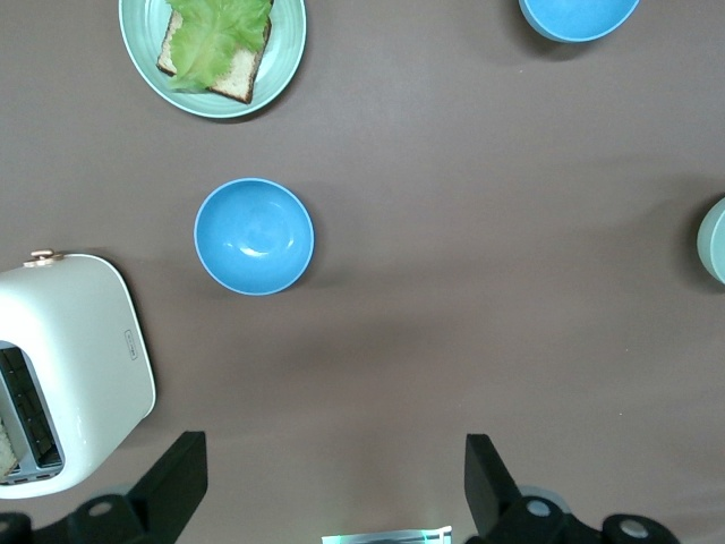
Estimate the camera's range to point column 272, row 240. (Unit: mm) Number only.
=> 544
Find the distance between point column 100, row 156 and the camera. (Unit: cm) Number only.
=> 52.2
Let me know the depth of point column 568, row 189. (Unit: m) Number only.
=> 0.550
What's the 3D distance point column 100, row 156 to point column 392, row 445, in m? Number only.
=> 0.534
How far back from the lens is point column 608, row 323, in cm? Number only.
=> 59.3
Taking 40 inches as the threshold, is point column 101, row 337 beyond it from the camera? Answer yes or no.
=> no
